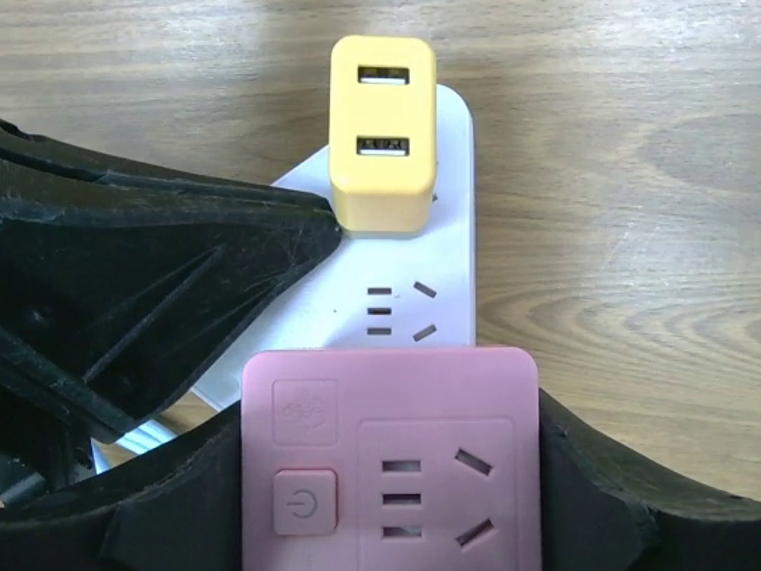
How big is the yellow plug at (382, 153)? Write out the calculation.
Actual span ≈ 4.9 cm
Opposite edges: (382, 37), (382, 231)
Apparent span = 231 - 37 = 194 px
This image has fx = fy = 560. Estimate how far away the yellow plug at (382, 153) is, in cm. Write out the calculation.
Distance = focal length · actual span / apparent span = 560 · 4.9 / 194 = 14.1 cm
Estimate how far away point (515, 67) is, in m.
0.197
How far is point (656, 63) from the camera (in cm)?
19.0
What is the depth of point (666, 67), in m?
0.190
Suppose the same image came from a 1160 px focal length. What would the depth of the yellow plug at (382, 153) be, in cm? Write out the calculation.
Distance = focal length · actual span / apparent span = 1160 · 4.9 / 194 = 29.3 cm
